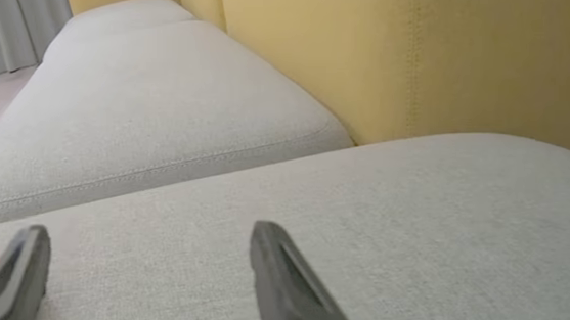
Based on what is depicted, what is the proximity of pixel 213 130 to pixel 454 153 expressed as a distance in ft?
0.946

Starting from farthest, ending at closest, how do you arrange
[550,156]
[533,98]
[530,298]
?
[533,98] > [550,156] > [530,298]

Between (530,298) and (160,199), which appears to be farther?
(160,199)

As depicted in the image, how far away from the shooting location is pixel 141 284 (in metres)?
0.303

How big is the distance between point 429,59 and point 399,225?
31.0 cm

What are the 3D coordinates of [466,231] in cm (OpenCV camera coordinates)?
(10.9, 4.6, 35.3)

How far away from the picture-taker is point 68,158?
0.614 meters

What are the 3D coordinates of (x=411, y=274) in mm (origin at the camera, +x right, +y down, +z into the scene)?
(69, 65, 310)

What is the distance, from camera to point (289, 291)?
0.090m

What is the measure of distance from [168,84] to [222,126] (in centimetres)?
19.6

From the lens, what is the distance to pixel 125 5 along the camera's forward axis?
7.801ft

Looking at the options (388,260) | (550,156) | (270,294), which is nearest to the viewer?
(270,294)

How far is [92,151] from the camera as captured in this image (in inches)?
24.56

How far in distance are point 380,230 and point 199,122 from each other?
0.370 meters

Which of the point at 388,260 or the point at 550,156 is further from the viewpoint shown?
the point at 550,156

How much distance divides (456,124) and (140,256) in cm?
43.2

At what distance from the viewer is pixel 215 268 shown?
1.045 ft

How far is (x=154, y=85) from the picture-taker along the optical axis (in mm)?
810

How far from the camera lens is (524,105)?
0.648m

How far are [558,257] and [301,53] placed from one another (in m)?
0.638

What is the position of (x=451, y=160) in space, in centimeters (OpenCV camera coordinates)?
(13.1, 0.1, 46.3)

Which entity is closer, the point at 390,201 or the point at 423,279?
the point at 423,279

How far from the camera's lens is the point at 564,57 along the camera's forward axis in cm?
63.8
